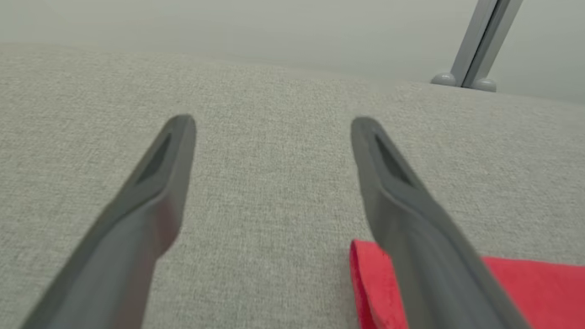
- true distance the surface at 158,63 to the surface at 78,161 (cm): 15.3
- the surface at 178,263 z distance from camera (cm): 20.5
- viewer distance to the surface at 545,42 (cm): 64.0
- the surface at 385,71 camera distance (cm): 68.6
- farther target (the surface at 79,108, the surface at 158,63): surface at 158,63
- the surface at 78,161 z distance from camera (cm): 24.9
